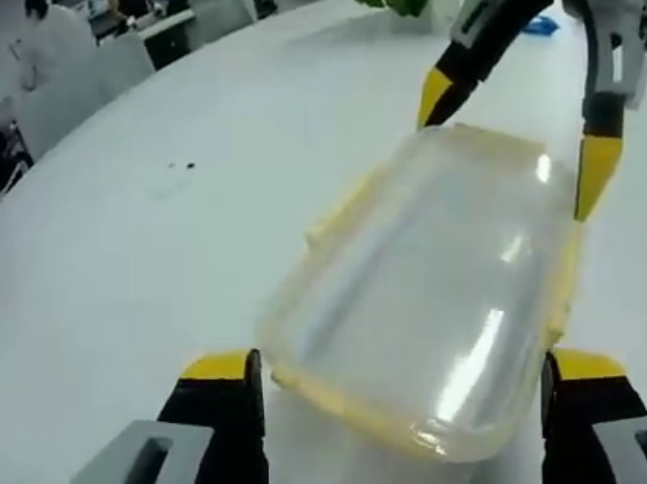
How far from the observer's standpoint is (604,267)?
0.17 m

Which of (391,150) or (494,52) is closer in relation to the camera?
(494,52)

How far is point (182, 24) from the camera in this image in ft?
7.68

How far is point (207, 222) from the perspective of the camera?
0.952 ft

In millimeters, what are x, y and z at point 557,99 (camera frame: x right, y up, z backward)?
(294, 181, -318)

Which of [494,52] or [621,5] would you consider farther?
[494,52]

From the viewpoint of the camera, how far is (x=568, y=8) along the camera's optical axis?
12.1 cm

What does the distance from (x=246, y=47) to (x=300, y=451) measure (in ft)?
2.67

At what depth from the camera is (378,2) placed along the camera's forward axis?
567 mm

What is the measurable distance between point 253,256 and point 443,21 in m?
0.59

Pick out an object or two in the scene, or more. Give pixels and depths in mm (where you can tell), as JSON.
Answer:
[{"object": "white tabletop", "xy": [125, 261], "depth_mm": 281}, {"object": "clear plastic food container", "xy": [430, 292]}]

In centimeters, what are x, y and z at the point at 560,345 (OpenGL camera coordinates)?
(13.3, -6.8, -15.2)

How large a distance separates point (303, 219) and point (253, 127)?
188 mm

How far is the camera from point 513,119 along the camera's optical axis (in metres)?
0.30

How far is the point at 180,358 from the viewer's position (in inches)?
8.12

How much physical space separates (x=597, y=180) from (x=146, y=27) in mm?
4058

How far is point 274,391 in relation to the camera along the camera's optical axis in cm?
18.1

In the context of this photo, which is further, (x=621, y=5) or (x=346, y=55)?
(x=346, y=55)
